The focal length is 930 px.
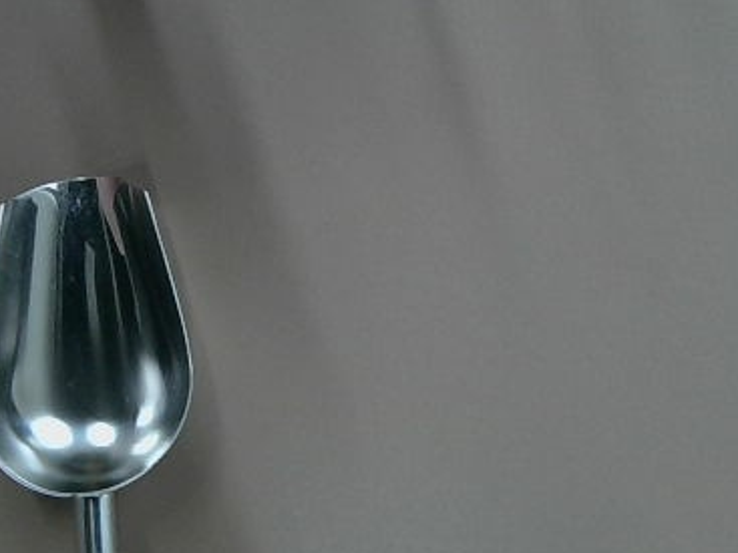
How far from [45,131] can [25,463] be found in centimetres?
15.9

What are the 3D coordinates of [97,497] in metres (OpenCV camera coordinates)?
(-0.117, 0.096, 0.395)

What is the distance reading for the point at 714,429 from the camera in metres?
0.45

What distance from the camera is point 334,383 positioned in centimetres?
44.3

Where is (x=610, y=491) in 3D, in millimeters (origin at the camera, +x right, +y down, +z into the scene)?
(113, 101, 446)

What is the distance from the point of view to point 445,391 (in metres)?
0.44

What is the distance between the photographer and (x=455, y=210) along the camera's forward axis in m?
0.45

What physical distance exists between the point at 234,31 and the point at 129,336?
0.15m

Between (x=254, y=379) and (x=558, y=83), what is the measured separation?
202 mm

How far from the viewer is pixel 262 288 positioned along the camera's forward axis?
0.44 metres

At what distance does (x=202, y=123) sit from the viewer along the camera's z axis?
44.2 centimetres

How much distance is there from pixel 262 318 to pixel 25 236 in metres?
0.12

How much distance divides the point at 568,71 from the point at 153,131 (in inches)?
7.86

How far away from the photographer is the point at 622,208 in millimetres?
448

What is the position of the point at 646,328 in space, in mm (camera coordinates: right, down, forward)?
(130, 25, 447)

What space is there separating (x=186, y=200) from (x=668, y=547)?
281 mm

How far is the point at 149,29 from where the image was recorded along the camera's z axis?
44.2 centimetres

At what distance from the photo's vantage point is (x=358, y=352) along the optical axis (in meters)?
0.44
